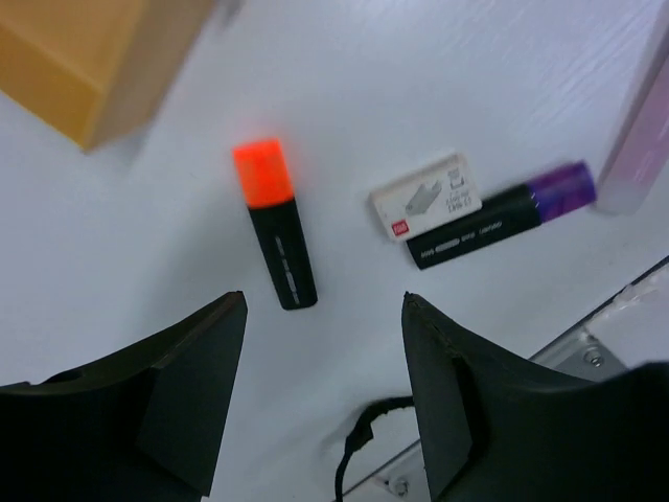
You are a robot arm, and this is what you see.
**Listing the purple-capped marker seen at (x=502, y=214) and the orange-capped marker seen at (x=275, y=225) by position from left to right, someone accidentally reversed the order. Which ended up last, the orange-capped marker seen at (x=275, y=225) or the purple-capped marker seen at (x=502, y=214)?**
the orange-capped marker

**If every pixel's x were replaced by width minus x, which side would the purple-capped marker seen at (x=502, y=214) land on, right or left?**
left

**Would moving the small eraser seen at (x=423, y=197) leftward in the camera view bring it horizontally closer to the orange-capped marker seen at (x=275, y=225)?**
yes

